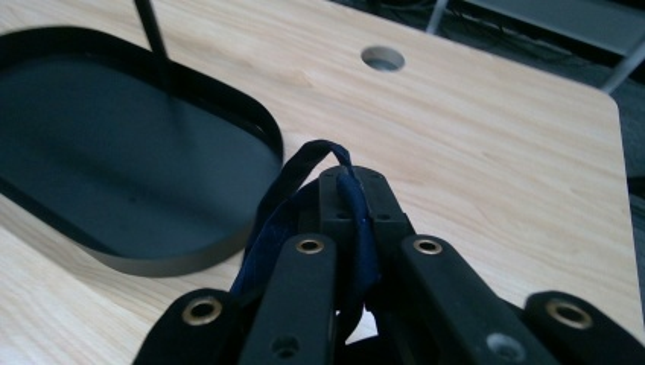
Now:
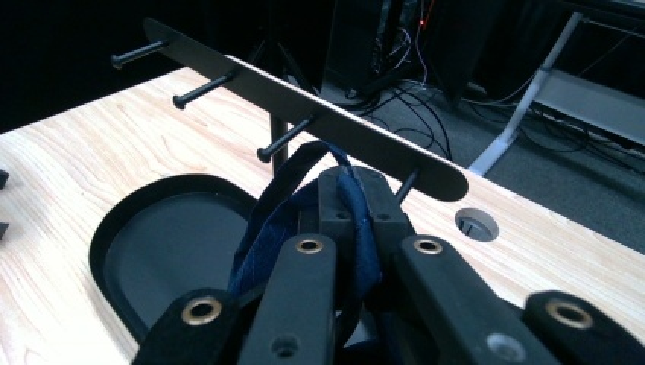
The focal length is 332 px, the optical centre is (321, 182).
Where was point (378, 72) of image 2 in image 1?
out of view
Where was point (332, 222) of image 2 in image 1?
on the gripper
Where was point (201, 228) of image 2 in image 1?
[71, 89]
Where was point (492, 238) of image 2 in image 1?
[398, 68]
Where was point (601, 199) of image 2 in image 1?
hidden
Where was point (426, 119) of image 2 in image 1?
hidden
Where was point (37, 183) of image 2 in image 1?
out of view
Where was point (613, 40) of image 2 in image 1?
out of view
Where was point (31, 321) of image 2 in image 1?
out of view
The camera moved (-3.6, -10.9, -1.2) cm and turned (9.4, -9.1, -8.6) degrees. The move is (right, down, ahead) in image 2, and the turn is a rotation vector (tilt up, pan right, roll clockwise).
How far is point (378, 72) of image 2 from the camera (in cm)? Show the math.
Same point in image 1: out of view, so can't triangulate
Depth by eye ≈ 167.1 cm
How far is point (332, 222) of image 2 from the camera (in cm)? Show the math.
Same point in image 1: it moves with the camera, so can't triangulate
Depth by eye ≈ 8.0 cm
